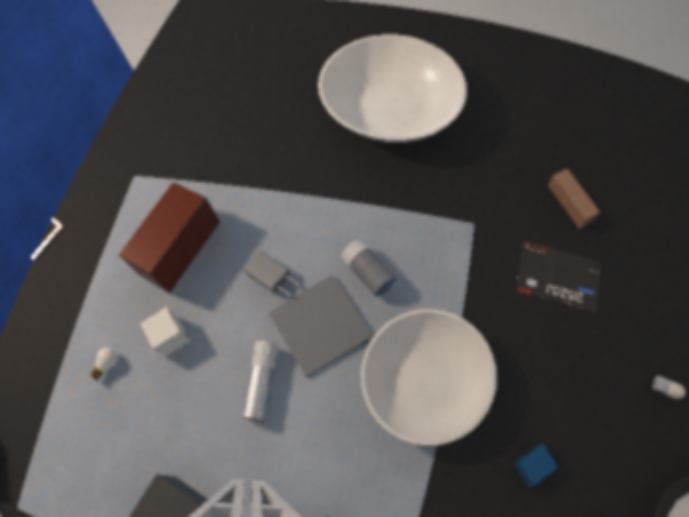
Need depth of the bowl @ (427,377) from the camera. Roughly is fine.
approx. 45 cm
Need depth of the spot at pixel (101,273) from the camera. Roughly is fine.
approx. 51 cm
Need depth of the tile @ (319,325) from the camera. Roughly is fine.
approx. 47 cm
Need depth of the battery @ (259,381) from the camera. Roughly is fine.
approx. 44 cm
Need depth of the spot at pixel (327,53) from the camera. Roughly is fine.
approx. 63 cm
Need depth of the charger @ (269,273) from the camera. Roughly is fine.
approx. 48 cm
